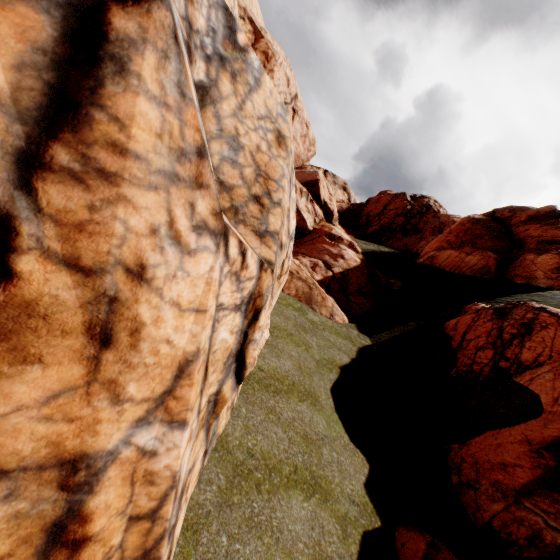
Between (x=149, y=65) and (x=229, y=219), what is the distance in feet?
8.64

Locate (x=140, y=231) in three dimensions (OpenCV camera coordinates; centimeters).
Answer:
(-149, -51, 347)

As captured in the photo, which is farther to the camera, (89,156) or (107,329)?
(107,329)

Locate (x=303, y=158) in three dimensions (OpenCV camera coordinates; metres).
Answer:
(5.61, -28.85, 77.80)

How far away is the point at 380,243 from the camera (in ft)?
151

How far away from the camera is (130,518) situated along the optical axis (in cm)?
392

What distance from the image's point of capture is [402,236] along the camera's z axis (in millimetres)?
46639

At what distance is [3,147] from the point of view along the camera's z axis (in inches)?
106

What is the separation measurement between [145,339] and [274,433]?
573 cm

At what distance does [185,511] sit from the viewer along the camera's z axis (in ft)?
17.5

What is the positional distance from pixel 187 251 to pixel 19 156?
1.77 metres

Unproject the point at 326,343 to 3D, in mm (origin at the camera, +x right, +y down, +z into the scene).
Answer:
(2149, 2956, 14654)

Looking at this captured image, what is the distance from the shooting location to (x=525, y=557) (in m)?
8.03

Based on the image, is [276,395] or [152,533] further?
[276,395]

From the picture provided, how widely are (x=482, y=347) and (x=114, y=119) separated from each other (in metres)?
15.8

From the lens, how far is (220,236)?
4490mm

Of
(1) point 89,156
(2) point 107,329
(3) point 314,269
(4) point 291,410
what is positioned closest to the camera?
(1) point 89,156

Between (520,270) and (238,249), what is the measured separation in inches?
1081

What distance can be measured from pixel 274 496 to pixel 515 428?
913 centimetres

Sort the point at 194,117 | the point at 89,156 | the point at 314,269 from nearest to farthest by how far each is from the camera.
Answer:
the point at 89,156 < the point at 194,117 < the point at 314,269

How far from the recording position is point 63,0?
2878 mm

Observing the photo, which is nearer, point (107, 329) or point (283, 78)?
point (107, 329)

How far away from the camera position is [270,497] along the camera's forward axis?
659 cm
